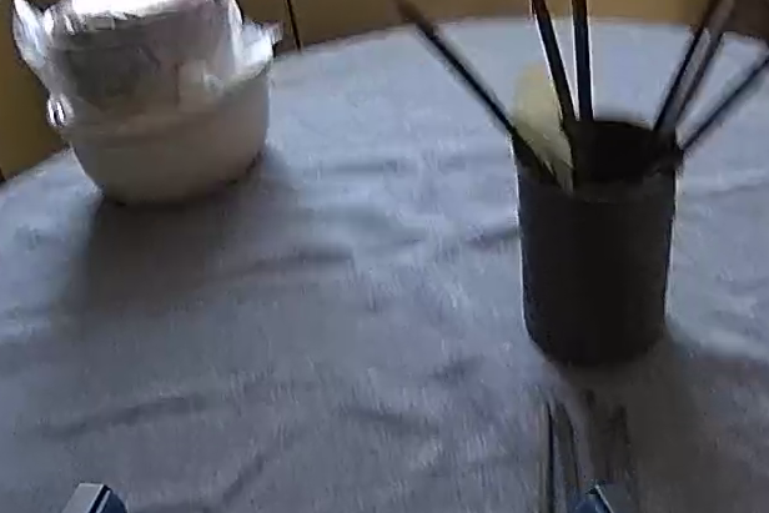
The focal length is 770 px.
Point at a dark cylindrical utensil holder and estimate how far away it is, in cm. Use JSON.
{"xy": [598, 244], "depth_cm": 32.2}
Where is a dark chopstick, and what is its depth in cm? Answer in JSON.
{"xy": [543, 508], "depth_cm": 30.7}
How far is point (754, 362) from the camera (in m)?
0.347
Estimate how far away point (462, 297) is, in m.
0.428
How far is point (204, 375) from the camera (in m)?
0.414
